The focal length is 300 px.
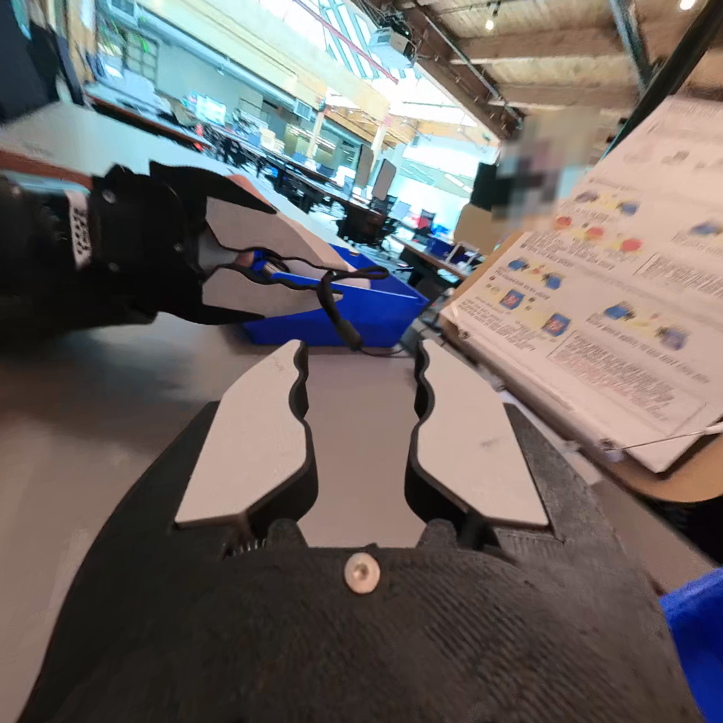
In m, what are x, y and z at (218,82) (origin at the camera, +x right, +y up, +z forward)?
(-2.216, 4.329, 4.703)

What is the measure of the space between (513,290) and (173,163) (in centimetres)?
114.5

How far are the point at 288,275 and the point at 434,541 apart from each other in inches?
12.00

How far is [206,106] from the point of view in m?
4.648

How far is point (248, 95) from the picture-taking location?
16.117 ft

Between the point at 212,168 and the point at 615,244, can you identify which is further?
the point at 212,168

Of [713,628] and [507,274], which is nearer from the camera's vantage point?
[713,628]

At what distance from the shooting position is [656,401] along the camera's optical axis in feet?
0.968

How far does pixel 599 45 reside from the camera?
3535 millimetres

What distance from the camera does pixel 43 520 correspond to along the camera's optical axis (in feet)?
0.530

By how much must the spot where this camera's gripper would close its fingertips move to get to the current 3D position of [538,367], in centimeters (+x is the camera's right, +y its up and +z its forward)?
(20.5, -1.5, 20.7)

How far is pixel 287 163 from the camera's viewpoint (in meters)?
4.106

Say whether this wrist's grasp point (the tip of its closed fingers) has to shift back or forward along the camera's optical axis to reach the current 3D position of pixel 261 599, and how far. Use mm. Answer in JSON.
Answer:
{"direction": "back", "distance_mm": 98}

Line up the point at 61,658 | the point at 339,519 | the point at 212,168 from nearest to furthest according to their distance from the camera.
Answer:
the point at 61,658, the point at 339,519, the point at 212,168

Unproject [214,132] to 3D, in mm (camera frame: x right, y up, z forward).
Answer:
(-2149, 3340, 4422)

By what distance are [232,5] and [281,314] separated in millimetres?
6663

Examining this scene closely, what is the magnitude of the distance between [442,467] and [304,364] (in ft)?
0.216

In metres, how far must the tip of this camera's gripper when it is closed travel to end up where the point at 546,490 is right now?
0.095

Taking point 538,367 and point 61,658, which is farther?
point 538,367

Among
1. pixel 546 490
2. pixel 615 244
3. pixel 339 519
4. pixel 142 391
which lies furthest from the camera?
pixel 615 244

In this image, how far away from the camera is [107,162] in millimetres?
664

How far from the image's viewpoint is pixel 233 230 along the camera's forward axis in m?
0.186

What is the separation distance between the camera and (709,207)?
1.118ft

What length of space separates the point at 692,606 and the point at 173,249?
40.1 cm

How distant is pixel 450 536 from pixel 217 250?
0.219 m

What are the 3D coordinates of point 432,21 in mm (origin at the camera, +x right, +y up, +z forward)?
(956, 4560, 4065)

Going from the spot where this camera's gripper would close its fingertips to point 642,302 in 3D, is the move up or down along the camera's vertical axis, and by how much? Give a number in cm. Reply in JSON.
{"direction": "up", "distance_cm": 5.6}
